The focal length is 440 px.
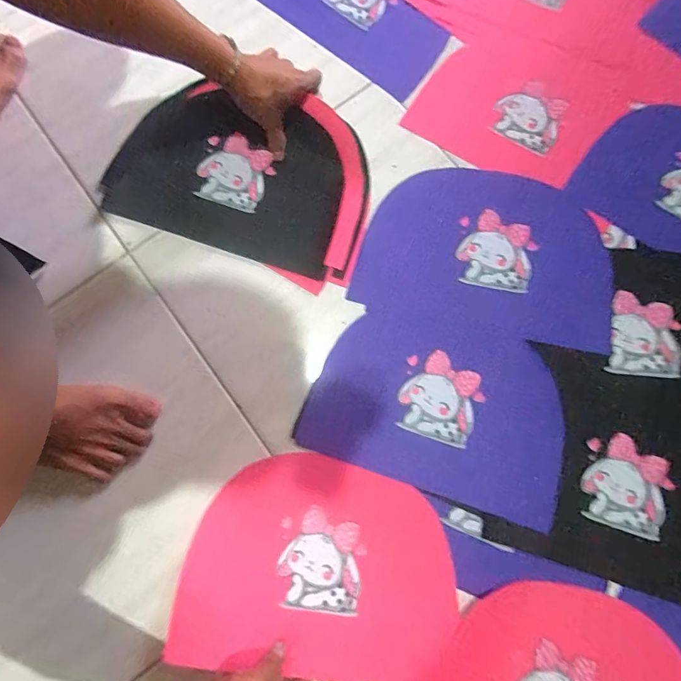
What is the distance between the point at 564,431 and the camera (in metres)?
0.533

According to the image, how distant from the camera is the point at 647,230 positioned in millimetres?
564

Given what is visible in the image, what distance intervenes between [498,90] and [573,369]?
14.55 inches

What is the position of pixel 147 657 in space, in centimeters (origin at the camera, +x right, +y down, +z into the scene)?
(-20.6, 33.2, 48.7)

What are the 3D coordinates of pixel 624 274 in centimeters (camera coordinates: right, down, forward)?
(34.2, -8.2, 55.5)

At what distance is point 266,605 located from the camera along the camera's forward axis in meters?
0.466

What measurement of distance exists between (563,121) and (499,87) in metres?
0.092

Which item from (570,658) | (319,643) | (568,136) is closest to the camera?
(319,643)

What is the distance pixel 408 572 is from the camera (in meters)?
0.499

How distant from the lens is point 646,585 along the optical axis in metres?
0.512

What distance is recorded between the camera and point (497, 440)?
1.723 feet

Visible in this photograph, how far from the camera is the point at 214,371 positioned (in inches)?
20.63

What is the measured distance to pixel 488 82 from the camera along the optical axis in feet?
1.874

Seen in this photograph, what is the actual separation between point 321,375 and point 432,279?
0.591 feet

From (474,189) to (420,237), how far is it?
9.1 centimetres

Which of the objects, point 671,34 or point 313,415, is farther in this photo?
point 671,34

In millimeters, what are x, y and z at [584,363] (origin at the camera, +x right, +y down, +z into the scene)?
(282, 24, 537)

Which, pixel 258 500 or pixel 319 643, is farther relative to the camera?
pixel 258 500

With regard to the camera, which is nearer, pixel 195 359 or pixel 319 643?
pixel 319 643

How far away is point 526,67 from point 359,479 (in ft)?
1.881

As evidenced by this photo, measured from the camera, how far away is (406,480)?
1.688 ft

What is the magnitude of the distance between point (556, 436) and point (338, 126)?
1.456 feet

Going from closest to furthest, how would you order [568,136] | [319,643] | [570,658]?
[319,643], [570,658], [568,136]
